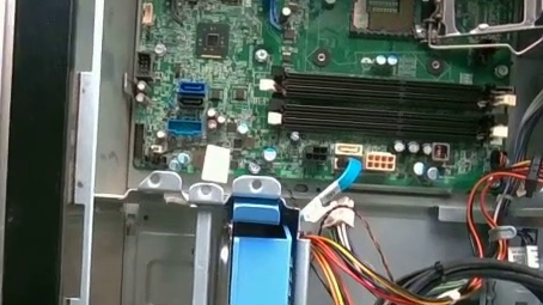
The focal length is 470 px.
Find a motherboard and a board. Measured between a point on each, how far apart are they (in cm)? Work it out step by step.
Motherboard: at (287, 55), depth ≈ 30.8 cm
Board: at (244, 48), depth ≈ 31.1 cm
Difference in the image plane ≈ 2.9 cm
Depth difference = 31.1 - 30.8 = 0.3 cm
Straight-line distance = √(difference in the image plane² + depth difference²) = √(2.9² + 0.3²) = 2.9 cm
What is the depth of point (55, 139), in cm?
15.2
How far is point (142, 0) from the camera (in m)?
0.309
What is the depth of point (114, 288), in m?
0.297
